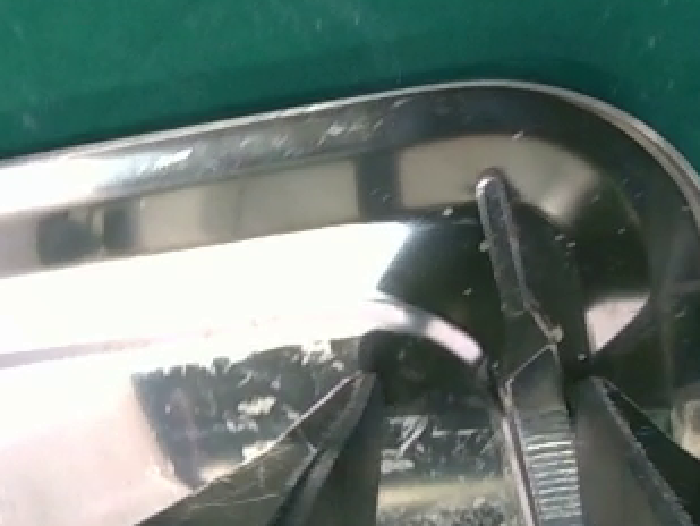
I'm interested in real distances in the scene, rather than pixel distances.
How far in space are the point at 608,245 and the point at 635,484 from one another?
0.04 m

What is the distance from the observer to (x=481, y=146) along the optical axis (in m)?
0.13

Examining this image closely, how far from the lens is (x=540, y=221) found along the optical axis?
0.418ft

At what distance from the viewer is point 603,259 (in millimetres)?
128

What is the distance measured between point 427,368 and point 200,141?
5.0 cm

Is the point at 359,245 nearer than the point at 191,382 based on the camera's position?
Yes

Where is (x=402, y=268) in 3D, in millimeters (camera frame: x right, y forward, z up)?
(8, 139, -1)

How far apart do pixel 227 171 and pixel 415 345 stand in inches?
1.58

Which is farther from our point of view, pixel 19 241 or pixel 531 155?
pixel 19 241

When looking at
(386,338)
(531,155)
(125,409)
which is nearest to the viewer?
(531,155)

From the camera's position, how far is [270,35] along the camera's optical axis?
13.1cm

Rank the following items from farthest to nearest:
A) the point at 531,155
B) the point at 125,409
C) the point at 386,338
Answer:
the point at 125,409, the point at 386,338, the point at 531,155

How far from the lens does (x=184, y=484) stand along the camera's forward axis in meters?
0.17

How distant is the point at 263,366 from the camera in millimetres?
157

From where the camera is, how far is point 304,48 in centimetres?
13.0

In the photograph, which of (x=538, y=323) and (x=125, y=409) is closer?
(x=538, y=323)

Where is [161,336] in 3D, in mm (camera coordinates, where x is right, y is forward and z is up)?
(-32, 159, -13)

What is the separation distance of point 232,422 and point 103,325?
0.091 ft

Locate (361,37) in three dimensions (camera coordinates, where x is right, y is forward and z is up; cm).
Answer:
(0.2, 12.8, 3.2)

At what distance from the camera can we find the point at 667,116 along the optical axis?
12.2 centimetres

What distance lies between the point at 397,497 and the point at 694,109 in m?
0.09

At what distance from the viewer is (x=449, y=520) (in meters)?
0.16
